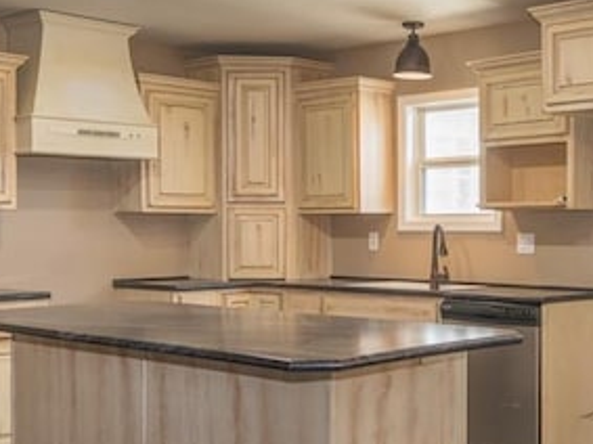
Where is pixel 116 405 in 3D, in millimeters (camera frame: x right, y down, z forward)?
(-629, 644, 3541)

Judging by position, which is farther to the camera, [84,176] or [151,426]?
[84,176]

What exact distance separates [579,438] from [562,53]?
1.97 metres

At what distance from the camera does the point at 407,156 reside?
254 inches

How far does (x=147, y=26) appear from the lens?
6.05 metres

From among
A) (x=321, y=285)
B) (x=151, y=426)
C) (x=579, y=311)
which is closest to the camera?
(x=151, y=426)

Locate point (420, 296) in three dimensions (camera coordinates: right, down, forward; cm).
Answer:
(67, 40, 539)

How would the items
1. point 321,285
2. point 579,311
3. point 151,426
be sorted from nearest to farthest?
point 151,426 → point 579,311 → point 321,285

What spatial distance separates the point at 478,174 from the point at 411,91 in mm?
751

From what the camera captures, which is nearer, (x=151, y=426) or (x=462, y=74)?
(x=151, y=426)

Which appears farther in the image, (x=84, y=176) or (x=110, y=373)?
(x=84, y=176)

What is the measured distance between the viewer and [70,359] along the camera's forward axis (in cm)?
377

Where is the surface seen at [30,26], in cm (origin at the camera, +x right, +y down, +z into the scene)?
(-146, -108, 571)

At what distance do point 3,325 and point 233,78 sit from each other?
3194 mm

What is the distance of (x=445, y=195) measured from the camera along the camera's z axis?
6.29 m

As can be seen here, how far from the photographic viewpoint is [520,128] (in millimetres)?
5350

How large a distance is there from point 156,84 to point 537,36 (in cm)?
230

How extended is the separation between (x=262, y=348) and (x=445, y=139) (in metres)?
3.68

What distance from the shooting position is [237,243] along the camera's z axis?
651 centimetres

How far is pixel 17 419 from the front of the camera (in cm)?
405

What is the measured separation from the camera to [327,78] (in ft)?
22.3

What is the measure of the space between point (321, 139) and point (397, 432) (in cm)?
369

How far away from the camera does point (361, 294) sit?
570 centimetres
